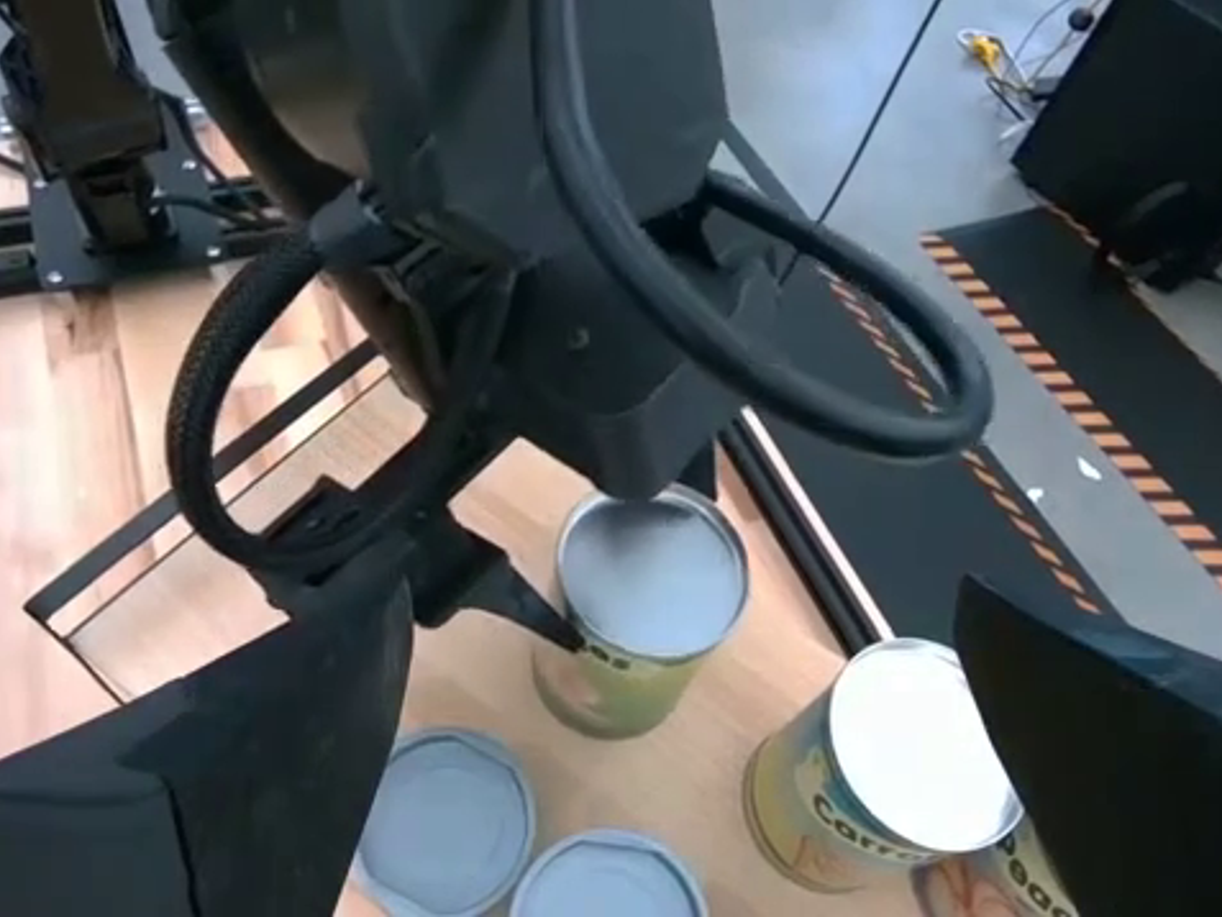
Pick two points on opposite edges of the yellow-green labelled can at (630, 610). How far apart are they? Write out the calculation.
Real size ≈ 5.8 cm
Edge pixels: (563, 595), (730, 632)
Apparent size = sqrt((730 - 563)^2 + (632 - 595)^2) = 171 px
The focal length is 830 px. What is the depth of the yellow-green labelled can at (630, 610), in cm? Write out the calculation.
Depth = focal length * real size / apparent size = 830 * 5.8 / 171 = 28.2 cm
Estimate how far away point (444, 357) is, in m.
0.201
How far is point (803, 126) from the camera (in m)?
2.444
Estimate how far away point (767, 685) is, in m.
0.373
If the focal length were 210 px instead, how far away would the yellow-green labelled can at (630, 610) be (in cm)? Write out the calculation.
Depth = focal length * real size / apparent size = 210 * 5.8 / 171 = 7.1 cm
